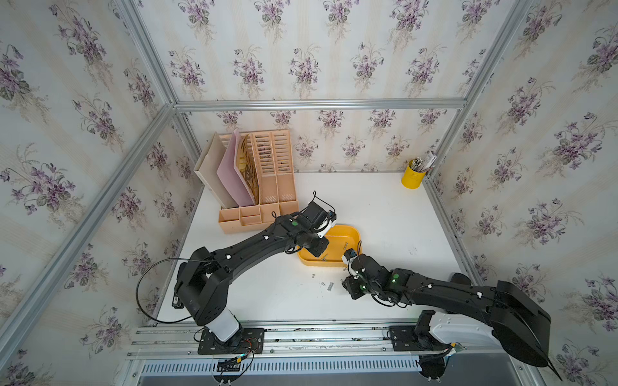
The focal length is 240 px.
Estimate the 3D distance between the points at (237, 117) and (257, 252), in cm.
74.5
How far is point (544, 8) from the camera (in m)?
0.687
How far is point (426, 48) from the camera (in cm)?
84.6
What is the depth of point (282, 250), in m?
0.572
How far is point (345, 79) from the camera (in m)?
0.921
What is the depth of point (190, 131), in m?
1.056
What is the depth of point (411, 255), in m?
0.942
